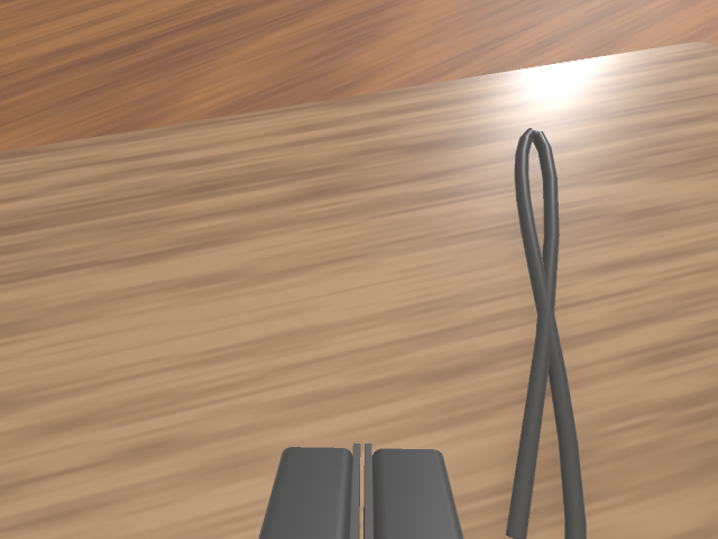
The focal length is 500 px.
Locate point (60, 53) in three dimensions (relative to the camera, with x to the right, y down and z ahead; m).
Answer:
(-0.152, -0.110, 0.254)

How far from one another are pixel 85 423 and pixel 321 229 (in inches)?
4.16

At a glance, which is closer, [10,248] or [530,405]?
[530,405]

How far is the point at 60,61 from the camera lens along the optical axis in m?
0.251

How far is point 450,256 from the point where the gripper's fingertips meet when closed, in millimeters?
121

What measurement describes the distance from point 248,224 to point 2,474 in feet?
0.374

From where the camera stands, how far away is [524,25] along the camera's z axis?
0.896 ft

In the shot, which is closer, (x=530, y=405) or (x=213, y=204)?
(x=530, y=405)

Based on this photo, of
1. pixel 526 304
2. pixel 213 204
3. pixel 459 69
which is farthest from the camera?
pixel 459 69

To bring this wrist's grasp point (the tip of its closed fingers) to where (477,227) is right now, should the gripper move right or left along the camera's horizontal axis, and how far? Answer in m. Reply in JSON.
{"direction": "right", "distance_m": 0.047}

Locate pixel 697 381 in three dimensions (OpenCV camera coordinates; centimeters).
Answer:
(11.6, 3.8, 17.1)

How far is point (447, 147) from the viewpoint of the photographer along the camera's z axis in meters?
0.225

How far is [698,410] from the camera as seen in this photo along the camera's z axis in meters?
0.166

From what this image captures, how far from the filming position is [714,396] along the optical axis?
0.168 meters

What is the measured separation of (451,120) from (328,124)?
5.8cm

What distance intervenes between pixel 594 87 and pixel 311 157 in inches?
5.75

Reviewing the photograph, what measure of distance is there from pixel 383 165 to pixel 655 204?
0.116 m

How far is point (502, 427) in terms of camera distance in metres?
0.162

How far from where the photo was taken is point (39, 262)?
0.625 feet

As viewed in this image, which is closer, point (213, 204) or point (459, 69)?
point (213, 204)

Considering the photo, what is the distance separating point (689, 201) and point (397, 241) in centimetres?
12.6

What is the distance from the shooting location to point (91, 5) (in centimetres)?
27.5

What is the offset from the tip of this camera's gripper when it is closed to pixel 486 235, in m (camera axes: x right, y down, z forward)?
(0.051, -0.053, 0.113)

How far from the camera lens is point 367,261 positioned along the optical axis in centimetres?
19.3

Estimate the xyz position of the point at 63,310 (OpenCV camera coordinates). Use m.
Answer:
(-0.107, 0.015, 0.180)

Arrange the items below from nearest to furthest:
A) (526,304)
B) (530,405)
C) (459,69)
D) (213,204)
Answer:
1. (530,405)
2. (526,304)
3. (213,204)
4. (459,69)
